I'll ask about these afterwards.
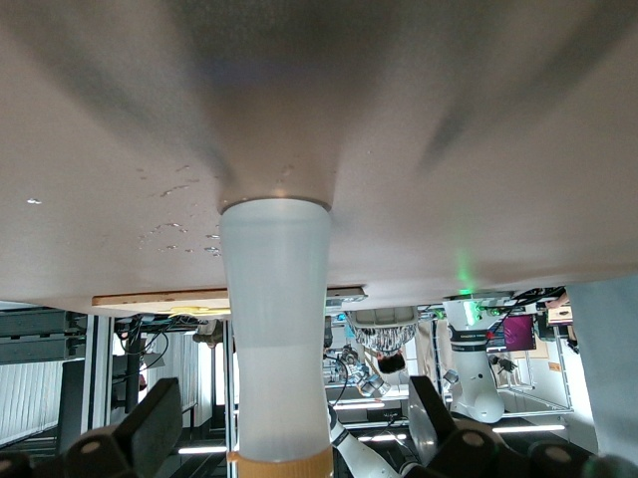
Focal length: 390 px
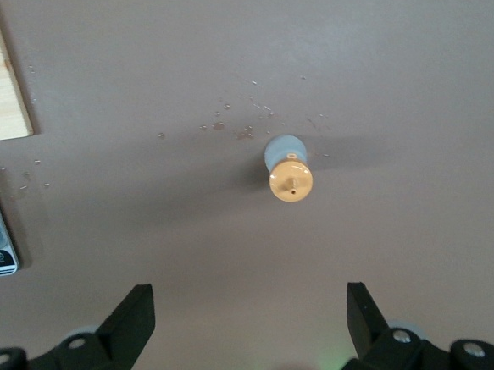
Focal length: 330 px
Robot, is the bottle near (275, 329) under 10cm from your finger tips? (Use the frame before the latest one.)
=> Yep.
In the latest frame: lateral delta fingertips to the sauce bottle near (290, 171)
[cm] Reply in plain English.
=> 3.4cm right, approximately.
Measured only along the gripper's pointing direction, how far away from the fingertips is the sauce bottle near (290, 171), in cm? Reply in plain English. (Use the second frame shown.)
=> About 24.2cm.
